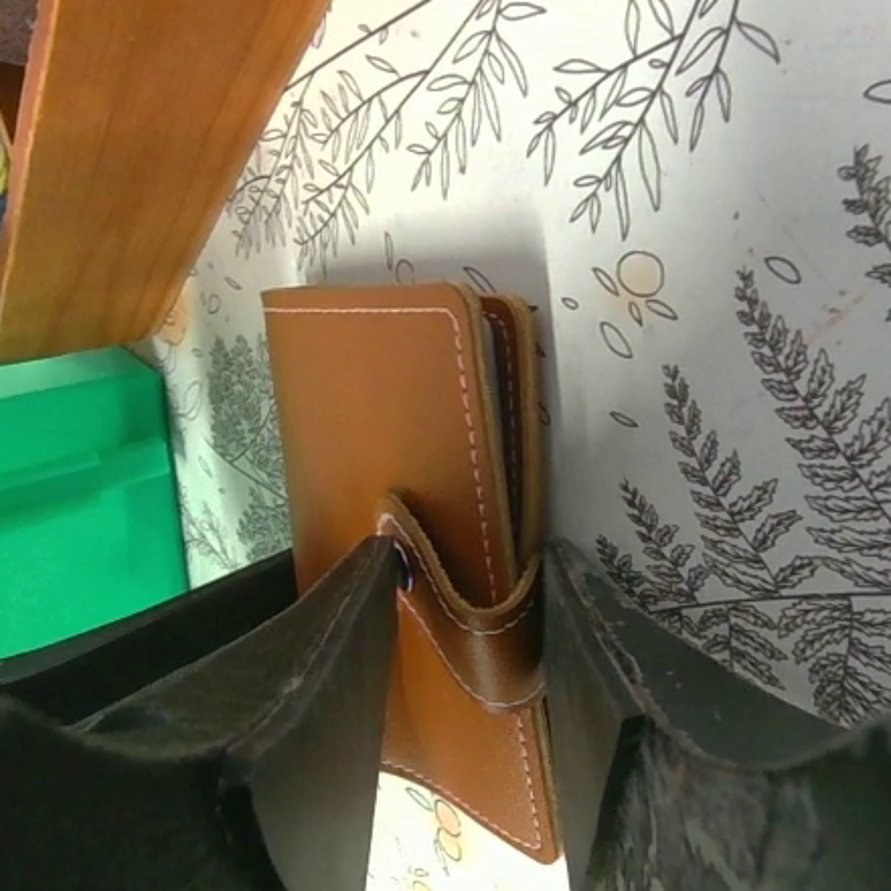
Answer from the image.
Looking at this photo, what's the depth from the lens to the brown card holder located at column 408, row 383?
about 14.1 centimeters
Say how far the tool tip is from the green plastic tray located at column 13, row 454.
about 16.4 centimeters
